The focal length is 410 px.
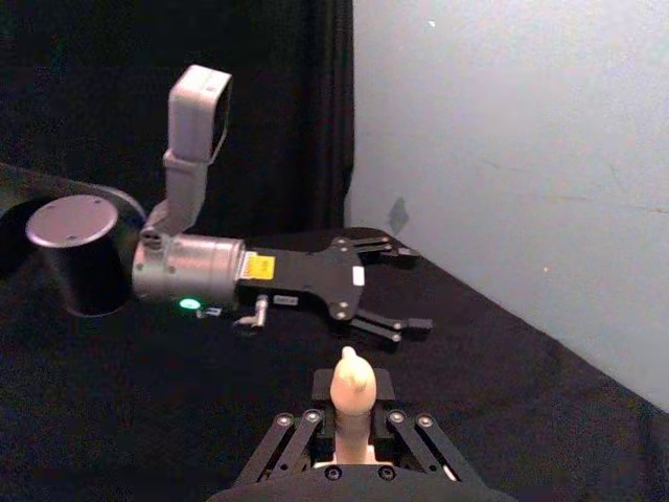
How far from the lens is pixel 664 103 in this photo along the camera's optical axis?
0.362 meters

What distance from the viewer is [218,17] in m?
0.777

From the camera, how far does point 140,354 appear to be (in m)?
0.430

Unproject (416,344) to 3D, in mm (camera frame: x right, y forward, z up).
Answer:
(97, 470, -107)

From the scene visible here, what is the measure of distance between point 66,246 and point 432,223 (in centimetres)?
54.8

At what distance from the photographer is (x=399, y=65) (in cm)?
71.8

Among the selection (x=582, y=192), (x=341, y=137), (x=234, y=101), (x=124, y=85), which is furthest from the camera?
(x=341, y=137)

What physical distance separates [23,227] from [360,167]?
68.0cm

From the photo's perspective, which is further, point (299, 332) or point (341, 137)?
point (341, 137)

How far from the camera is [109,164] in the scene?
0.791m

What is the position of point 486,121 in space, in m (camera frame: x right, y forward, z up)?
(0.209, 0.554, 0.175)

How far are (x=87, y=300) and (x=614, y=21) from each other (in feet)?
1.735

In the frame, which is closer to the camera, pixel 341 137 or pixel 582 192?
pixel 582 192

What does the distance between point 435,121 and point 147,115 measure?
53.9 cm

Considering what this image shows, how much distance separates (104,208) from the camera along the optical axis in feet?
0.998

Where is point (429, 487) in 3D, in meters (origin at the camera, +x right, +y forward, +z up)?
(0.022, 0.092, -0.053)

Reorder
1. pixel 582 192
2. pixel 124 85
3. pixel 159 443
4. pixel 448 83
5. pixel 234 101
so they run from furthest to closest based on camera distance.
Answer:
1. pixel 234 101
2. pixel 124 85
3. pixel 448 83
4. pixel 582 192
5. pixel 159 443

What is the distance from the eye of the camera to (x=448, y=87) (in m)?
0.614

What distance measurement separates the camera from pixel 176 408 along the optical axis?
0.363 m

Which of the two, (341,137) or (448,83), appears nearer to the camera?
(448,83)

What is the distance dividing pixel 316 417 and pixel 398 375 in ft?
0.997

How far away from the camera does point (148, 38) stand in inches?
29.39

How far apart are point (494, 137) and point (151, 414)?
1.681 feet
